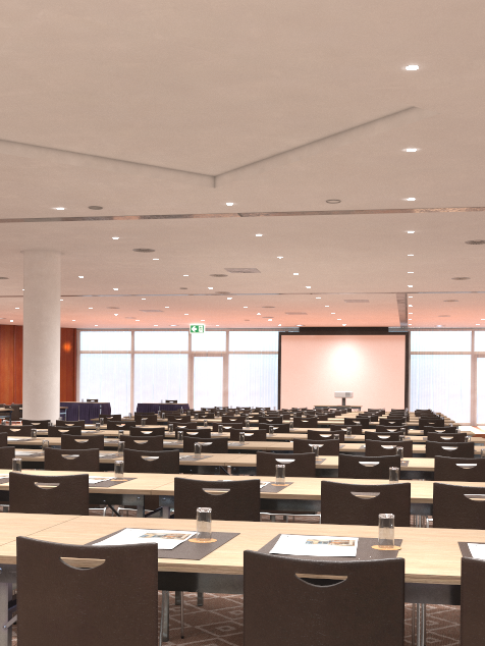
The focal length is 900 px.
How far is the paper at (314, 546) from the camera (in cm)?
315.4
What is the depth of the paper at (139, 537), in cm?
325.9
